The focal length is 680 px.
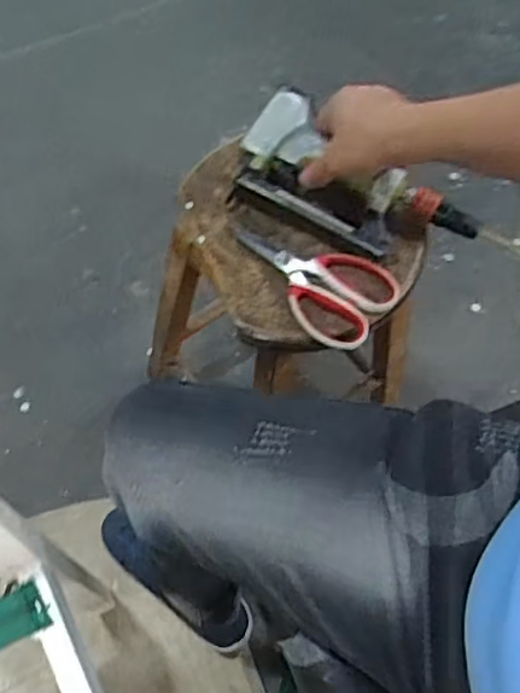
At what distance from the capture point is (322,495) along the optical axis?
504 millimetres

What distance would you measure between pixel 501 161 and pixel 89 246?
0.817 metres

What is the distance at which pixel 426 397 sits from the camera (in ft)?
3.766

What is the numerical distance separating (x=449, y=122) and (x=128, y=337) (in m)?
0.699

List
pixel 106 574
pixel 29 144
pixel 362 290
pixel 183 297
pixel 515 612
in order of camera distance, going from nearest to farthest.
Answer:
pixel 515 612 → pixel 362 290 → pixel 183 297 → pixel 106 574 → pixel 29 144

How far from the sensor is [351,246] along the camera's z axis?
0.721 metres

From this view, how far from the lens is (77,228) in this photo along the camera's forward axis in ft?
4.108

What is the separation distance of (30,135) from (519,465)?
1.296 meters

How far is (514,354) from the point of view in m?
1.167

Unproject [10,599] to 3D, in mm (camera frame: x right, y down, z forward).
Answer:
(-225, 227, 566)

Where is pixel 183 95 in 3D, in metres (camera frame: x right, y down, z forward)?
(-0.155, -0.480, 1.424)

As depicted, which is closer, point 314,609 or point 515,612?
point 515,612

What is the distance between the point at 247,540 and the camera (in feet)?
1.679

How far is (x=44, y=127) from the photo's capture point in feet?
4.814

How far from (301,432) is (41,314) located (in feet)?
2.772

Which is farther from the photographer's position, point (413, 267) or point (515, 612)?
point (413, 267)

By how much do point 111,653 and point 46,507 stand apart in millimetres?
255

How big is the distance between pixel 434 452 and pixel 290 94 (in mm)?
423

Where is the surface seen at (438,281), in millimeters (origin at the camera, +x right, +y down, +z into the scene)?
(304, -103, 1239)

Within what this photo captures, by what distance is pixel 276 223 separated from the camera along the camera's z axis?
2.424 feet

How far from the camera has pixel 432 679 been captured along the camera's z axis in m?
0.490

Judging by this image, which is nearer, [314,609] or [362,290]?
[314,609]

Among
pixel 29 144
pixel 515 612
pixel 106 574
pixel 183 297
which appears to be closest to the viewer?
pixel 515 612
